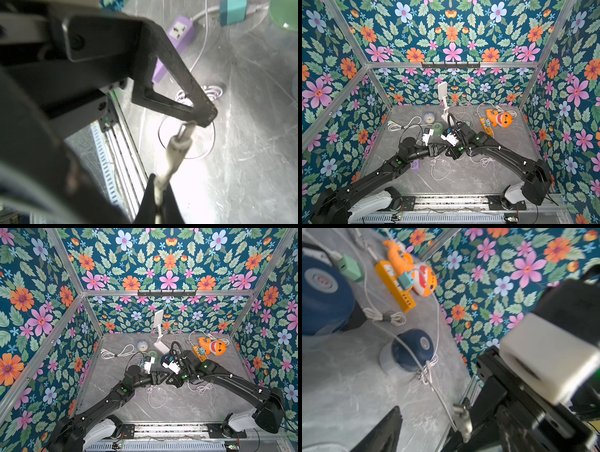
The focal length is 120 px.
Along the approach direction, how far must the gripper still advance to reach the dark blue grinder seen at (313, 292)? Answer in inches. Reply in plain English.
About 3.5 inches.
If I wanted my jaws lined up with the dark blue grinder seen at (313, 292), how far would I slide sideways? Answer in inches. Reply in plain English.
About 6.2 inches left.
